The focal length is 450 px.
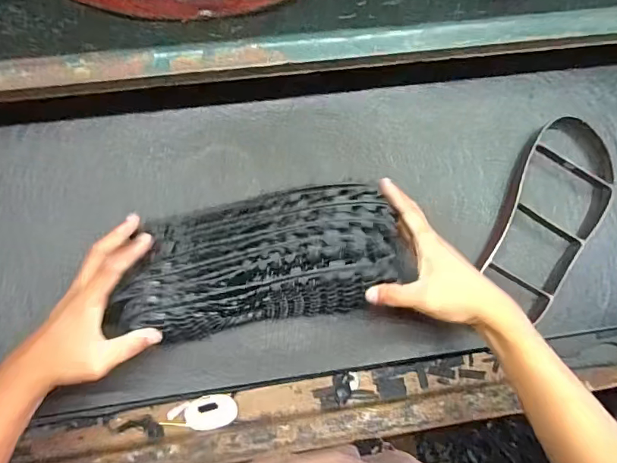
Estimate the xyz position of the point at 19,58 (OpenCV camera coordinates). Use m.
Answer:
(-0.288, -0.172, 0.453)

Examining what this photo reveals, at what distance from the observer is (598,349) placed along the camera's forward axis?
0.591 metres

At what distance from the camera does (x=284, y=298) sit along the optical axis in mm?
471

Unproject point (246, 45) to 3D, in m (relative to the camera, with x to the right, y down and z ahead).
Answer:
(-0.066, -0.198, 0.486)

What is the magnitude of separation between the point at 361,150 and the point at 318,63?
0.414 ft

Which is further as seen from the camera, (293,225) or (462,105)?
(462,105)

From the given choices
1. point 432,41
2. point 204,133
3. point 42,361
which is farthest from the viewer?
point 204,133

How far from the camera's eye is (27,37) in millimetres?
431

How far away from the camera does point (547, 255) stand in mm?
573

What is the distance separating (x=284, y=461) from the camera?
1.637 ft

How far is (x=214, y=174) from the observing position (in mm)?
571

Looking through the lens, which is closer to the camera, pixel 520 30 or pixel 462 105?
pixel 520 30

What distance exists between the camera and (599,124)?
0.600 m

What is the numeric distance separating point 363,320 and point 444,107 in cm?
30.0

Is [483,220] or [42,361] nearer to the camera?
[42,361]

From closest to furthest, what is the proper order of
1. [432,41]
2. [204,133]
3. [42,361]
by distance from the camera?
[42,361] → [432,41] → [204,133]

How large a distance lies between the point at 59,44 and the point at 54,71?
39mm

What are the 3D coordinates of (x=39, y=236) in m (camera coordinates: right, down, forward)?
(-0.315, 0.006, 0.534)

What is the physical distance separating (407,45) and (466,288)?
0.269 m

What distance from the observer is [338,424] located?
546 mm

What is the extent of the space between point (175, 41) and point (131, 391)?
0.400 m

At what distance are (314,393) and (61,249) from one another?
356 millimetres

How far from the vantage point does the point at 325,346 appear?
53.9 cm
